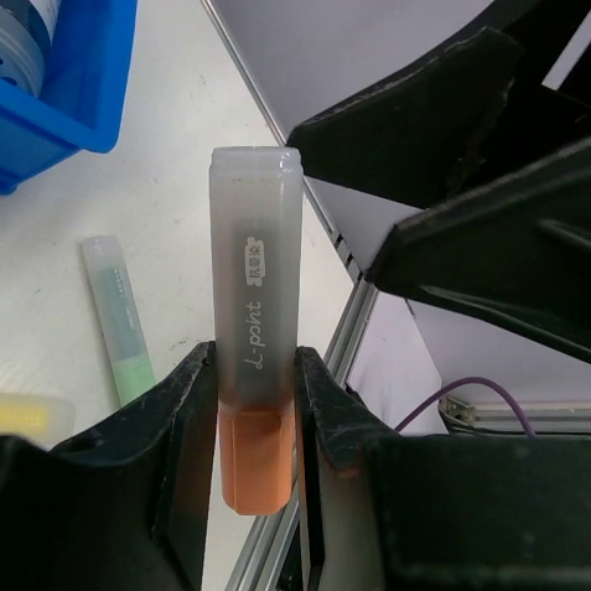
What does the orange highlighter measure across?
Answer: 22 mm
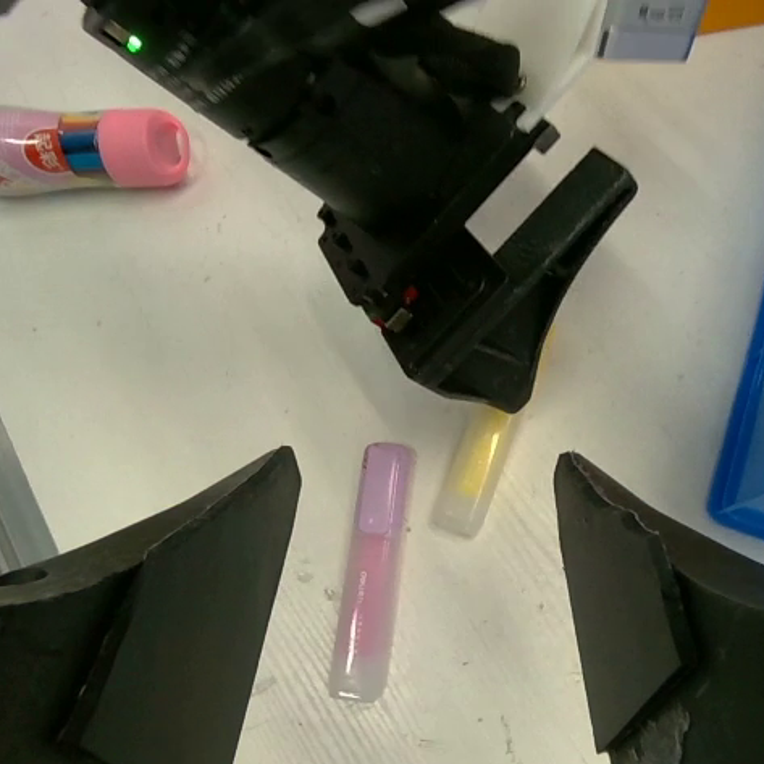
What does the purple marker measure across?
Answer: 23 mm
